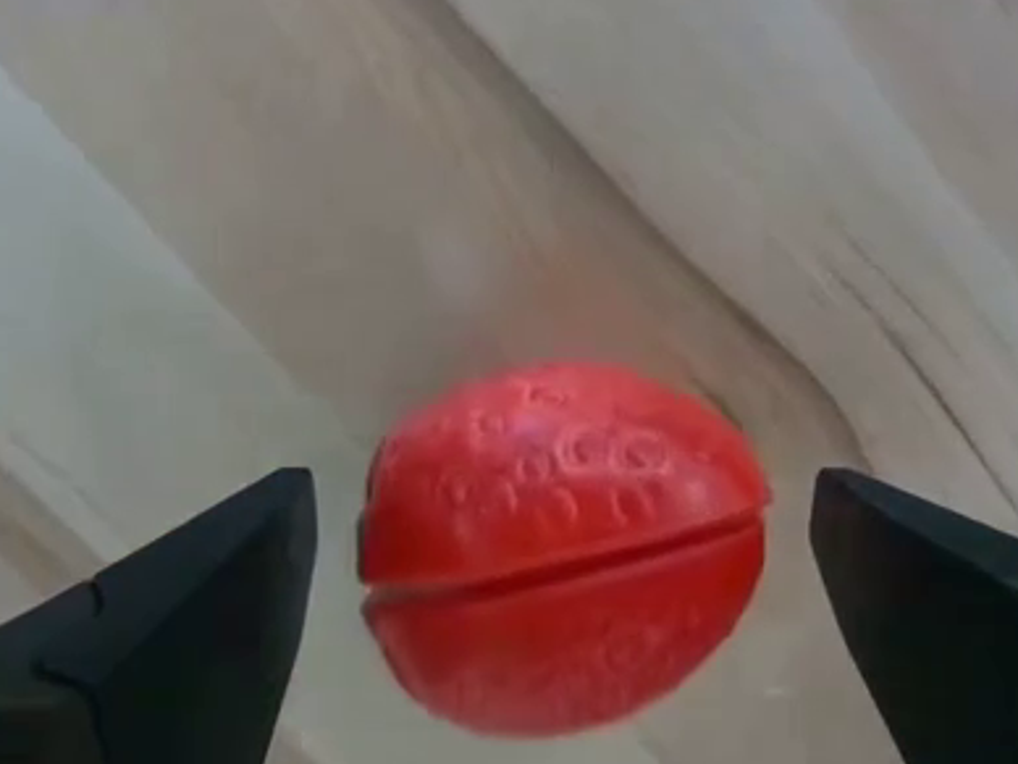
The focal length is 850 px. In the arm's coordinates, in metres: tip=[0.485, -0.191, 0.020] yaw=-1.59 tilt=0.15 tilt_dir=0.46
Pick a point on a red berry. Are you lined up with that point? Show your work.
Red berry: at (565, 542)
Where the gripper would land: (589, 505)
Error right in the image ≈ -0.003 m
Error up in the image ≈ 0.003 m
Image right, in the arm's axes = (cos(yaw), sin(yaw)) = (cos(-1.59), sin(-1.59)) = (-0.019, -1.000)
Image up, in the arm's axes = (-sin(yaw), cos(yaw)) = (1.000, -0.019)
Move = error right × image right + error up × image up = -0.003 × (-0.019, -1.000) + 0.003 × (1.000, -0.019) = (0.003, 0.003) m
New position = tip + move = (0.485, -0.191) + (0.003, 0.003) = (0.488, -0.188) m
Length of the move = √(0.003² + 0.003²) = 0.004 m
Lined up (within 0.02 m)? 0.004 < 0.02, so yes
